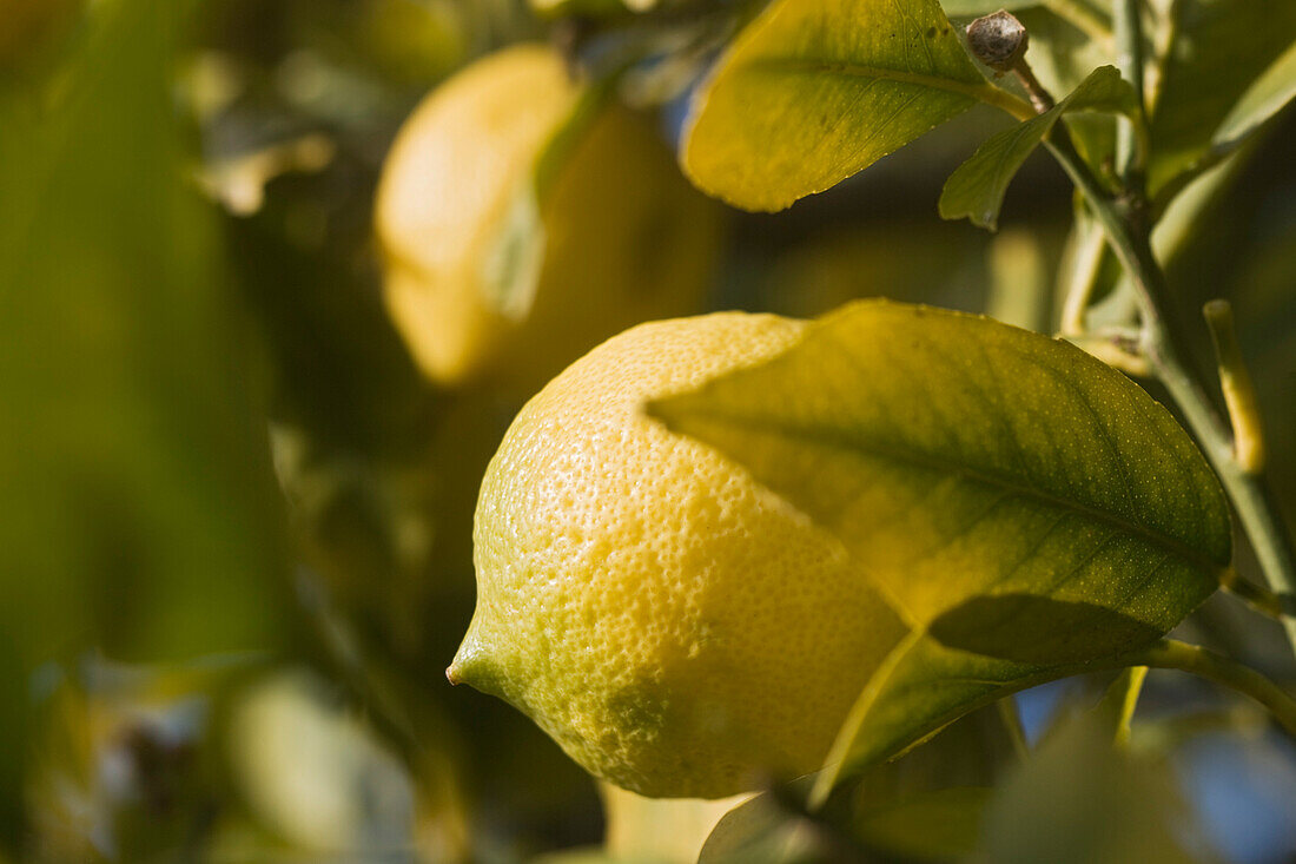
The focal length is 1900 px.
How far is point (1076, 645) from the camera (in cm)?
24.2
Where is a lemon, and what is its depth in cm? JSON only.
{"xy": [662, 581], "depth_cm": 25.7}
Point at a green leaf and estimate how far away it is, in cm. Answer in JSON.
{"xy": [976, 500], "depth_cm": 23.4}
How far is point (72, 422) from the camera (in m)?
0.214
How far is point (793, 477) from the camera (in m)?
0.218
